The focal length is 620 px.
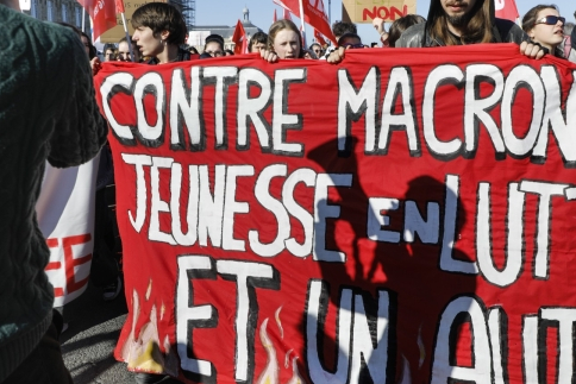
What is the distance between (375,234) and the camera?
2635 mm

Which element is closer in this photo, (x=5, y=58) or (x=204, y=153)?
(x=5, y=58)

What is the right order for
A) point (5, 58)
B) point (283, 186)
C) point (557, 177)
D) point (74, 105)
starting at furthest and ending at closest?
point (283, 186) → point (557, 177) → point (74, 105) → point (5, 58)

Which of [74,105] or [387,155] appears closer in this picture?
[74,105]

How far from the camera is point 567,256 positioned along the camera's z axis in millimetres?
2347

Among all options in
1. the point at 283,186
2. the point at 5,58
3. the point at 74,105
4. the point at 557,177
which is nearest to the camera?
the point at 5,58

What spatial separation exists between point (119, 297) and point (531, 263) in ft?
9.65

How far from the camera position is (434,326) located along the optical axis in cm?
253

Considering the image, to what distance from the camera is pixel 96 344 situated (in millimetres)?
3583

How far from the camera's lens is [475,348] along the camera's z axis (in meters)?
2.49

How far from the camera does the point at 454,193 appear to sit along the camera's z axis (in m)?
2.51

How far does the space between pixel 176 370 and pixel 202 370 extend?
157 mm

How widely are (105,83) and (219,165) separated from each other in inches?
31.9

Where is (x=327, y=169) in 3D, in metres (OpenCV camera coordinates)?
(0.18, -0.10, 2.72)

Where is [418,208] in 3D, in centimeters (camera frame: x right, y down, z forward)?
(54, 7, 256)

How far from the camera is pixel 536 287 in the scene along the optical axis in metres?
2.40

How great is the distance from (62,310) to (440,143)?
2.81m

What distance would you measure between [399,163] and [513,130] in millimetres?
471

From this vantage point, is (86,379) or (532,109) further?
(86,379)

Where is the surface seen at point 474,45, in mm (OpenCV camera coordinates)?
(755, -593, 2501)

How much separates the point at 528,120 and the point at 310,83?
0.94 m

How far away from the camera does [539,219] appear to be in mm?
2381

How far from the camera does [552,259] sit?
2368 millimetres
